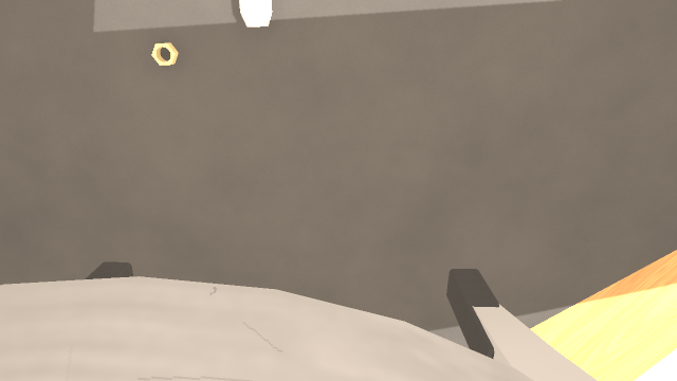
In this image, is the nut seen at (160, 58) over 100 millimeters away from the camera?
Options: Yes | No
Yes
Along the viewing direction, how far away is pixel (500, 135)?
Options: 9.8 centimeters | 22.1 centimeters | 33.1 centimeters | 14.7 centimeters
22.1 centimeters
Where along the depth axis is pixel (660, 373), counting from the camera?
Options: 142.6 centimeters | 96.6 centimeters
142.6 centimeters
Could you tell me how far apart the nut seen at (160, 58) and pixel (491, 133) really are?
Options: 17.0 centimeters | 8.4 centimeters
17.0 centimeters
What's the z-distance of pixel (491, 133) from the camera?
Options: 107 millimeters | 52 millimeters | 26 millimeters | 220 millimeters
220 millimeters
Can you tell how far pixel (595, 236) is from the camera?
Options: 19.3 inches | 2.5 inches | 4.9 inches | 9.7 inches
9.7 inches
